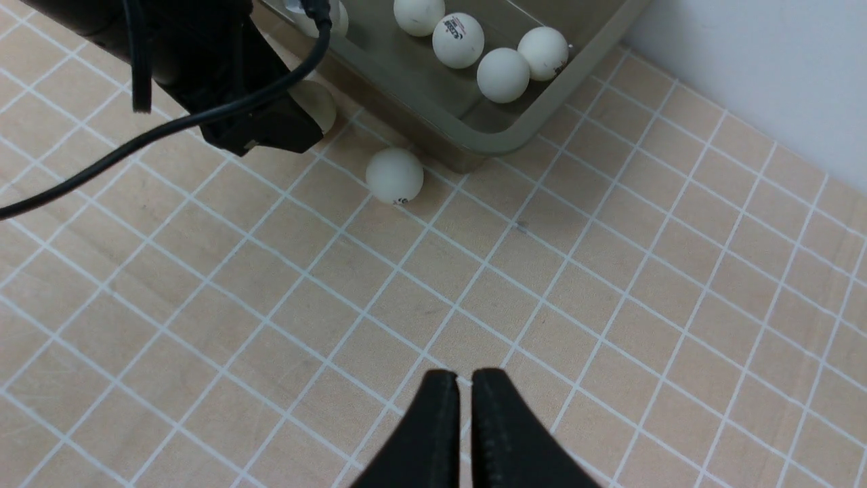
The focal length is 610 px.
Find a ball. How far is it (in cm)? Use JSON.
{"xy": [458, 36], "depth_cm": 45.8}
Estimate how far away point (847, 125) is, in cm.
47.1
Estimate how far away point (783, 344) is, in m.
0.442
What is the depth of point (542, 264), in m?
0.439
